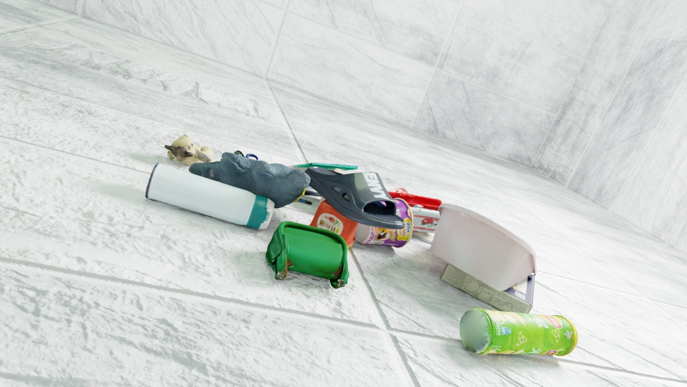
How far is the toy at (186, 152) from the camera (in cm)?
110.6
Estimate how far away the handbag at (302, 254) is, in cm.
82.1
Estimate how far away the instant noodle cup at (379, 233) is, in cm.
105.5
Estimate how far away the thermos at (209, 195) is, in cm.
90.2
